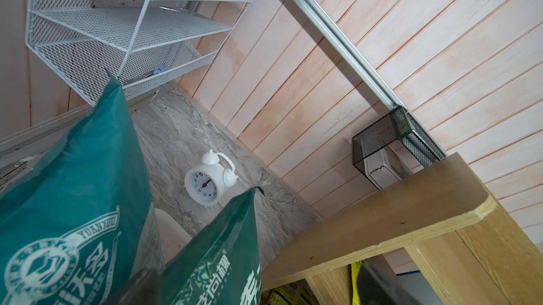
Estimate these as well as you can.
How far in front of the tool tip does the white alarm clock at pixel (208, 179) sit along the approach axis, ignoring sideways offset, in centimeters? 29.8 centimeters in the pointing direction.
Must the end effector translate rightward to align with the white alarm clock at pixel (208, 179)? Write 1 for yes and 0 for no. 0
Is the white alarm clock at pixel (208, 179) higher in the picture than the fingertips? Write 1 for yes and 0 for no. 1.
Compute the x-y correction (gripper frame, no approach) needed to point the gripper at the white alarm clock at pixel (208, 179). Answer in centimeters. Move the gripper 10.4 centimeters to the left and 15.3 centimeters down.
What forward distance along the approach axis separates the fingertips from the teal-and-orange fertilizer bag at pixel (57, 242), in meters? Still 0.008 meters.
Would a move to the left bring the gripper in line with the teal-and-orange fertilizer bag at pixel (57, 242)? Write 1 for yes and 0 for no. 1
